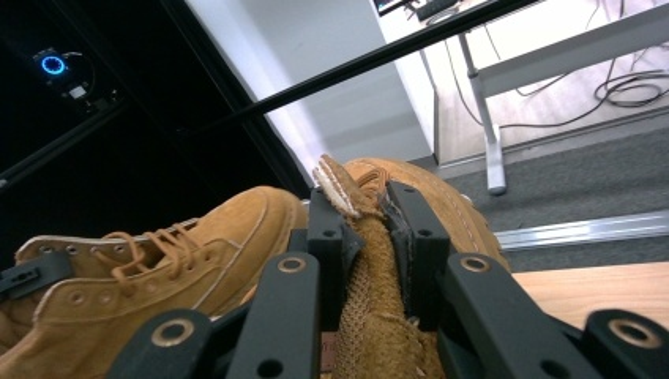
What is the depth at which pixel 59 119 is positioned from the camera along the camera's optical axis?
109.0 cm

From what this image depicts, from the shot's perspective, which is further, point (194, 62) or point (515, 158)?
point (515, 158)

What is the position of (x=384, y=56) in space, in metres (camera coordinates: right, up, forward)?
(0.137, 0.359, 0.928)

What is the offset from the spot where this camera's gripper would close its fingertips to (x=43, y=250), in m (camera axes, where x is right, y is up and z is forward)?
(-0.238, -0.042, 0.157)

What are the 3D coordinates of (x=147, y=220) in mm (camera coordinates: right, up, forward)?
(-689, -117, 1265)

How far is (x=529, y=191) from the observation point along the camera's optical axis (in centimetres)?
136.5

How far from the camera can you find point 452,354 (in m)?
0.069

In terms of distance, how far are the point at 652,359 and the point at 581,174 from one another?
1546 millimetres

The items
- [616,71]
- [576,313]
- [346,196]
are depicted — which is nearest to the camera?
[346,196]

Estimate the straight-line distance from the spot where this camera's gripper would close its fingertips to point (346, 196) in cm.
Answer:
1.1

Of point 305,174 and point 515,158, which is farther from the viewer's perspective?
point 305,174

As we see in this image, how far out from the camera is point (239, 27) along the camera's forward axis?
59.01 inches

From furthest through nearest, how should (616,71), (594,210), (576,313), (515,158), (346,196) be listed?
1. (616,71)
2. (515,158)
3. (594,210)
4. (576,313)
5. (346,196)

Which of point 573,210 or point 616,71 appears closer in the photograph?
point 573,210

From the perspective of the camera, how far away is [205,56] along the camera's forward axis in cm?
127.4

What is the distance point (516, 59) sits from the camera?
143.4 centimetres

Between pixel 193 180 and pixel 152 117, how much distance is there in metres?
0.288

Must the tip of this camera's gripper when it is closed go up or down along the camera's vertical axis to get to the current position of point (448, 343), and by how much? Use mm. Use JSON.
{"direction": "down", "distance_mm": 26}

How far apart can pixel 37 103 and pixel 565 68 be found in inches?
75.94

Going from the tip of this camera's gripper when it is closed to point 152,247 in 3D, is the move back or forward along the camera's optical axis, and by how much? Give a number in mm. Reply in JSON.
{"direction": "forward", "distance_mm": 196}

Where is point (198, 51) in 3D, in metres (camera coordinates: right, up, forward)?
(-0.490, 0.497, 1.235)

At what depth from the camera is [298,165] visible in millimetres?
1810

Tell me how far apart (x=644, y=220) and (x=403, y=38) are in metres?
0.941

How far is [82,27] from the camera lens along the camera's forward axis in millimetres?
1097

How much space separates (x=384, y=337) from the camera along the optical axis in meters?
0.075

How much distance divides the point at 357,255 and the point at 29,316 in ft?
0.970

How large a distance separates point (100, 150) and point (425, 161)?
1.411 meters
